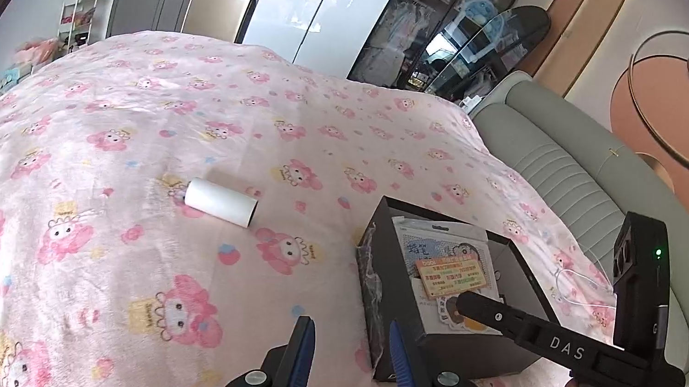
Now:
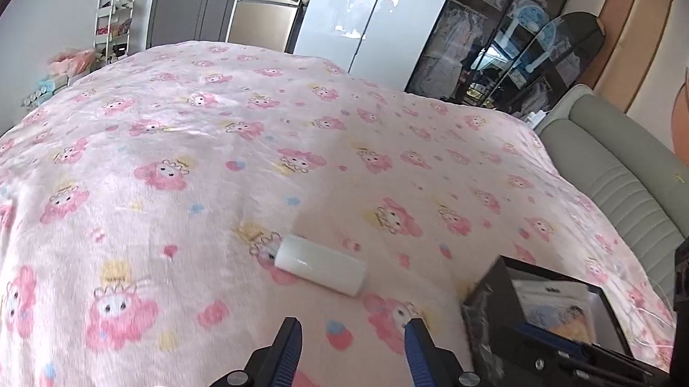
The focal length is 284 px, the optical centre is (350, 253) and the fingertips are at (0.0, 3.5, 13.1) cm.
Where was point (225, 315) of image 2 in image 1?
[141, 235]
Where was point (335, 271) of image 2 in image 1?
[231, 207]
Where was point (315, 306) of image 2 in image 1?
[213, 232]
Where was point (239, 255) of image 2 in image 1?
[158, 195]
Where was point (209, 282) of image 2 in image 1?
[133, 212]
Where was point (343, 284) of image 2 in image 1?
[236, 217]
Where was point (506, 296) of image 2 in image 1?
[386, 229]
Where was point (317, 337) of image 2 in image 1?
[210, 254]
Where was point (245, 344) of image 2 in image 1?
[153, 256]
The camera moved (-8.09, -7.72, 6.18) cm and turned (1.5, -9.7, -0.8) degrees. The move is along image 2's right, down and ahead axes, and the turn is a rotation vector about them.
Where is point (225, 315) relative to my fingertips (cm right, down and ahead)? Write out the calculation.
In image 1: (141, 235)
Lens distortion: too large to triangulate
Depth by eye ≈ 25.0 cm
Right of the camera ≈ -12.0 cm
Down from the camera ≈ 6.0 cm
From the fingertips = (right, down, depth) − fingertips = (-12.0, 6.0, 25.0) − (0.0, 3.5, 13.1) = (-12.0, 2.5, 11.9) cm
Would closing now pinch that exact spot? no
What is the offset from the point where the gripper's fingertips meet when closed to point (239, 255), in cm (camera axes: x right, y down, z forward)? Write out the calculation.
In image 1: (158, 195)
Lens distortion: too large to triangulate
Depth by eye ≈ 30.4 cm
Right of the camera ≈ -12.6 cm
Down from the camera ≈ 0.2 cm
From the fingertips = (right, down, depth) − fingertips = (-12.6, 0.2, 30.4) − (0.0, 3.5, 13.1) = (-12.6, -3.3, 17.3) cm
Would closing now pinch that exact spot? no
